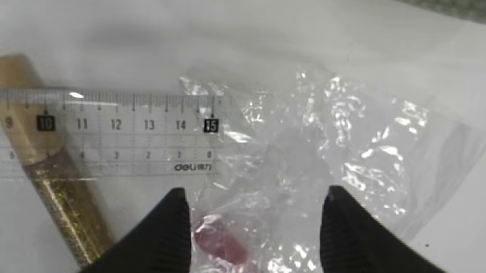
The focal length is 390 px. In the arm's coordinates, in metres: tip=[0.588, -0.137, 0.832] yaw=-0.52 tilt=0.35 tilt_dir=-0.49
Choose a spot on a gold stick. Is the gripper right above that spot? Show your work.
Gold stick: at (64, 204)
Where the gripper would land: (216, 138)
Error right in the picture: about -0.056 m
Error up in the picture: about -0.008 m
Picture right, in the arm's axes = (cos(yaw), sin(yaw)) = (cos(-0.52), sin(-0.52)) = (0.868, -0.497)
Picture up, in the arm's axes = (-sin(yaw), cos(yaw)) = (0.497, 0.868)
Move = error right * picture right + error up * picture up = -0.056 * (0.868, -0.497) + (-0.008) * (0.497, 0.868) = (-0.053, 0.021) m
Target = tip + move = (0.588, -0.137) + (-0.053, 0.021) = (0.535, -0.116) m
Length of the move = sqrt((-0.053)^2 + 0.021^2) = 0.057 m
Lined up (within 0.02 m)? 0.057 >= 0.02, so no
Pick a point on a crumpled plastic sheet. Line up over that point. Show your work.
Crumpled plastic sheet: at (337, 139)
Where the gripper would land: (216, 138)
Error right in the picture: about 0.057 m
Error up in the picture: about -0.010 m
Picture right, in the arm's axes = (cos(yaw), sin(yaw)) = (cos(-0.52), sin(-0.52)) = (0.868, -0.497)
Picture up, in the arm's axes = (-sin(yaw), cos(yaw)) = (0.497, 0.868)
Move = error right * picture right + error up * picture up = 0.057 * (0.868, -0.497) + (-0.010) * (0.497, 0.868) = (0.045, -0.037) m
Target = tip + move = (0.588, -0.137) + (0.045, -0.037) = (0.633, -0.174) m
Length of the move = sqrt(0.045^2 + (-0.037)^2) = 0.058 m
Lined up before the move (within 0.02 m)? 0.058 >= 0.02, so no
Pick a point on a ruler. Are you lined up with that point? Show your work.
Ruler: at (112, 136)
Where the gripper would land: (216, 138)
Error right in the picture: about -0.038 m
Error up in the picture: about 0.015 m
Picture right, in the arm's axes = (cos(yaw), sin(yaw)) = (cos(-0.52), sin(-0.52)) = (0.868, -0.497)
Picture up, in the arm's axes = (-sin(yaw), cos(yaw)) = (0.497, 0.868)
Move = error right * picture right + error up * picture up = -0.038 * (0.868, -0.497) + 0.015 * (0.497, 0.868) = (-0.026, 0.032) m
Target = tip + move = (0.588, -0.137) + (-0.026, 0.032) = (0.562, -0.105) m
Length of the move = sqrt((-0.026)^2 + 0.032^2) = 0.041 m
Lined up (within 0.02 m)? 0.041 >= 0.02, so no
